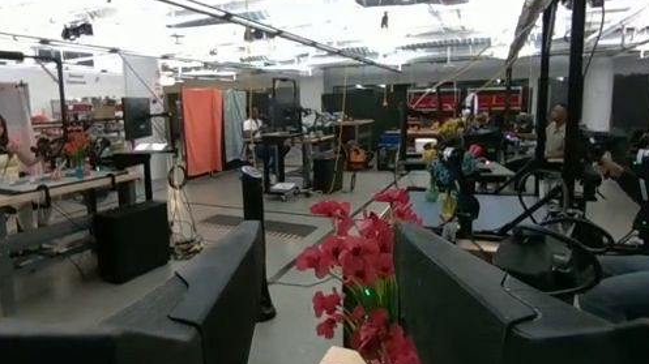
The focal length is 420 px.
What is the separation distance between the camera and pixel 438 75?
5.711 metres

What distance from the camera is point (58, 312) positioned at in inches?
110.92

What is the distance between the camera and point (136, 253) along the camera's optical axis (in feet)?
11.129

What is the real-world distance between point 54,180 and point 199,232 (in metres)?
1.614

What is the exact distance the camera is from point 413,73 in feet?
18.929

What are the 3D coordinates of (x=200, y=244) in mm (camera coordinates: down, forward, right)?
(614, 4091, -1222)

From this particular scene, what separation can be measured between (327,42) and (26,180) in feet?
13.001

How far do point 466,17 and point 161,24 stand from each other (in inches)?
156.28

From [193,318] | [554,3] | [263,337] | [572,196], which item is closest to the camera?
[193,318]

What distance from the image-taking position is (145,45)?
17.735 ft

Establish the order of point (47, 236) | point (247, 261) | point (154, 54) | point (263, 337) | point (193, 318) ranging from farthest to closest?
point (154, 54)
point (47, 236)
point (263, 337)
point (247, 261)
point (193, 318)

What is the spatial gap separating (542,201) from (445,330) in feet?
6.265

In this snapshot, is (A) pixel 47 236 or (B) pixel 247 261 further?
(A) pixel 47 236

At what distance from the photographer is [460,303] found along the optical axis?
73 millimetres

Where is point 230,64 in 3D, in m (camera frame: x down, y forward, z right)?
(-1.638, 5.763, -1.315)

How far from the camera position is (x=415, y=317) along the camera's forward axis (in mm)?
92

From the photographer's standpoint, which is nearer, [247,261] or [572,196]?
[247,261]

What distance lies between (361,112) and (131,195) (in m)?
3.457

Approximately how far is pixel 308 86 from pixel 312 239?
8.351 ft

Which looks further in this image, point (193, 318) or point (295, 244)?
point (295, 244)

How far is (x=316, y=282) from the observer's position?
132.16 inches

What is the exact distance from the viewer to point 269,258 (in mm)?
3807

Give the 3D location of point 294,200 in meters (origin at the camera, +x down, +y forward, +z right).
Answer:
(0.251, 5.900, -0.429)
